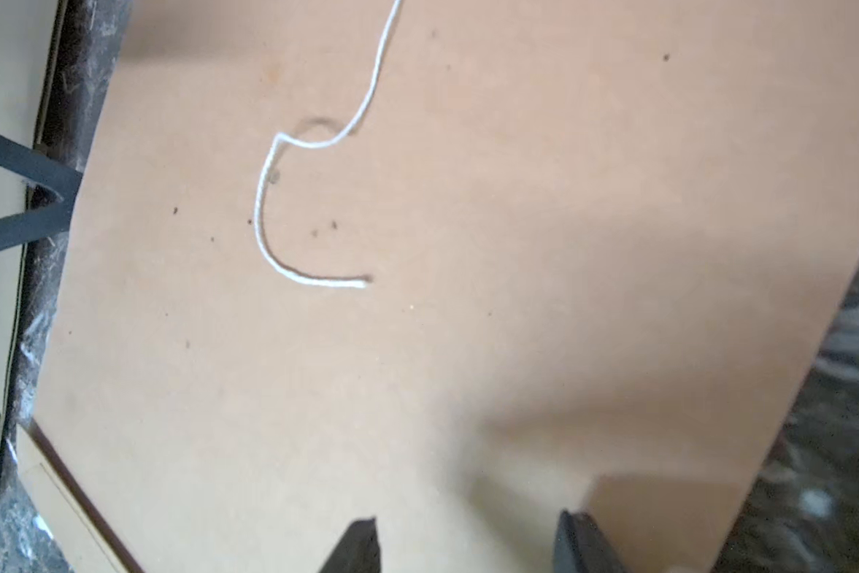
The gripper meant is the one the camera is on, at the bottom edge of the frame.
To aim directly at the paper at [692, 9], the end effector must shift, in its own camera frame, up.
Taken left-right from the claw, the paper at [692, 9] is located 4 cm right.
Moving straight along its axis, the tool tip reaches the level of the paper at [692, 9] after 4 cm.
